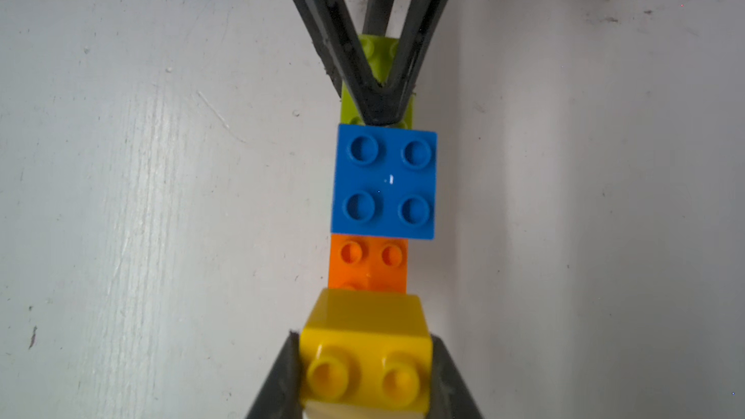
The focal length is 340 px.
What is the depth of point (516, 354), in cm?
19.6
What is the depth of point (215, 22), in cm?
20.8
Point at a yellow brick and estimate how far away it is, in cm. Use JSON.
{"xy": [364, 333], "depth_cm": 8.1}
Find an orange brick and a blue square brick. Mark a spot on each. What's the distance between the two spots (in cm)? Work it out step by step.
Orange brick: pixel (367, 267), depth ~ 11.2 cm
Blue square brick: pixel (383, 182), depth ~ 10.5 cm
Gap across the image ~ 2.7 cm
Depth gap = 11.2 - 10.5 = 0.7 cm
Straight-line distance = sqrt(gap across the image**2 + depth gap**2) = sqrt(2.7**2 + 0.7**2) = 2.8 cm
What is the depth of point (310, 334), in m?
0.082
